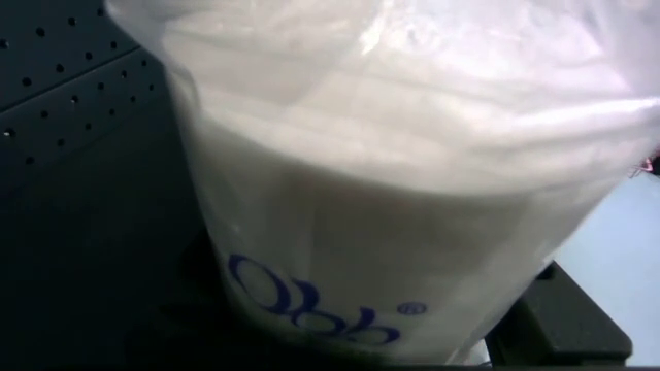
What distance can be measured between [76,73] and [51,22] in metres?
0.037

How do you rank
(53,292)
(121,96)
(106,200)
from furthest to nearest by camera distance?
(121,96) → (106,200) → (53,292)

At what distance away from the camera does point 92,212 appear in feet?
0.776

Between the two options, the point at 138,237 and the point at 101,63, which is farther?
the point at 101,63

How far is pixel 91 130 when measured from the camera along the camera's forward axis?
11.16 inches

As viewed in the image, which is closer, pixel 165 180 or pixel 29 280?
pixel 29 280

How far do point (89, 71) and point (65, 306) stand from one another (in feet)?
0.627

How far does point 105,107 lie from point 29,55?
6.4 centimetres

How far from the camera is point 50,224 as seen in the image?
0.224 metres

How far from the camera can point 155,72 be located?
1.097 feet

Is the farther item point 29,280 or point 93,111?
point 93,111

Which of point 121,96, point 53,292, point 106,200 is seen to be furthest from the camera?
point 121,96

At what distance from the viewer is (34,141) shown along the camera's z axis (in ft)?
0.806

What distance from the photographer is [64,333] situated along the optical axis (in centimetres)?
18.2

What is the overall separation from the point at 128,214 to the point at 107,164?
58 mm

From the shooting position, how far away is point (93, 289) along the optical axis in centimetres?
20.1

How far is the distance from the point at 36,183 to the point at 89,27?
13.1 cm

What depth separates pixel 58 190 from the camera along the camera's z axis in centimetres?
24.4

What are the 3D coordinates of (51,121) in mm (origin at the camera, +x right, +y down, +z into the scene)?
(-211, -52, 254)

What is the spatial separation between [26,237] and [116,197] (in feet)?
0.181

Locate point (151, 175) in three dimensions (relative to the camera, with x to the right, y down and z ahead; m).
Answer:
(-0.142, -0.011, 0.268)

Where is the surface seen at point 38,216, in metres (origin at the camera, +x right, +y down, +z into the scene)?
(-0.197, 0.018, 0.227)

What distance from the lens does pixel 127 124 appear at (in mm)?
307
